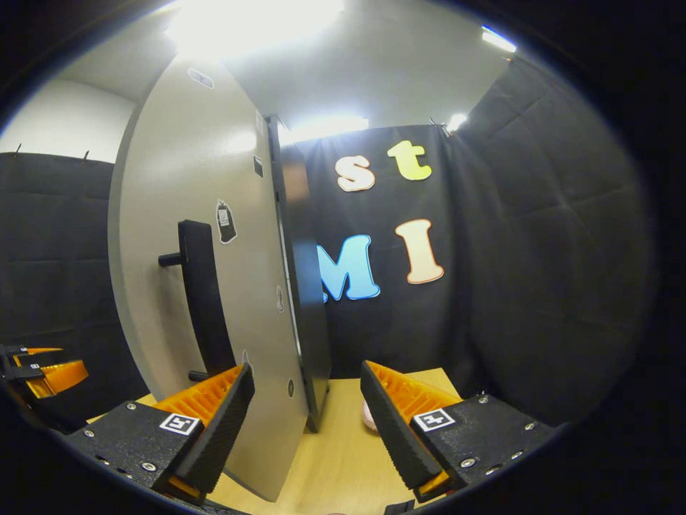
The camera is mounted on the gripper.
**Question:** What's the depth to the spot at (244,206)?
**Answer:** 0.259 m

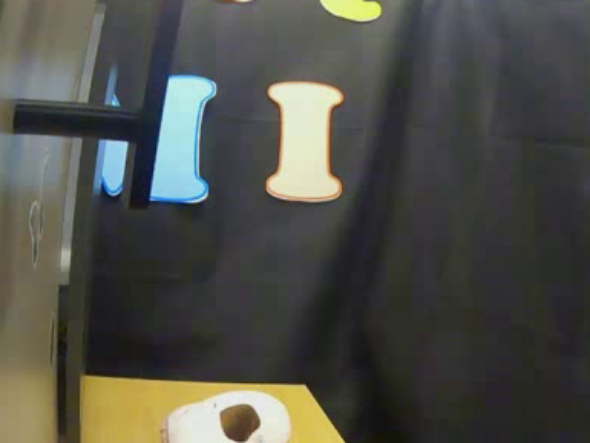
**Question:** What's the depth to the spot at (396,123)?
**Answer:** 1.059 m

